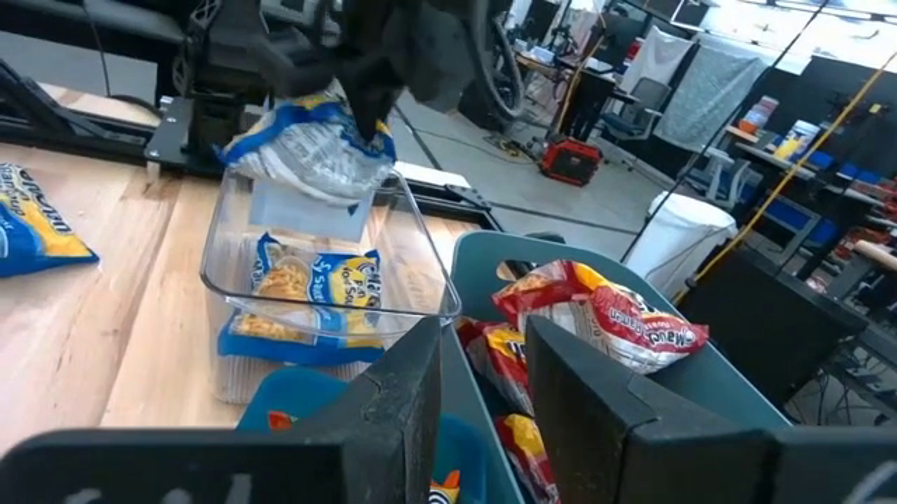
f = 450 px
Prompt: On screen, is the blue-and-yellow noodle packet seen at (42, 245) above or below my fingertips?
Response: Above

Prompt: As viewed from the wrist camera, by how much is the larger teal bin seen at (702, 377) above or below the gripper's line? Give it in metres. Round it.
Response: Down: 0.15m

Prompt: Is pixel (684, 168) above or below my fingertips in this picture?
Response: Above

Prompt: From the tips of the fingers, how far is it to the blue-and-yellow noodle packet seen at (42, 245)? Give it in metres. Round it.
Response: 0.36m

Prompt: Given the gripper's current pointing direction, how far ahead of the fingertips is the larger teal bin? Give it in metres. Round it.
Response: 0.18m

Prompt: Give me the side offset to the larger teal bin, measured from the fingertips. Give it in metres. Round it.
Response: Right: 0.18m

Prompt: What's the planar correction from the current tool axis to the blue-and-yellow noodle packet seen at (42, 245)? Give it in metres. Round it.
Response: Left: 0.30m, down: 0.05m

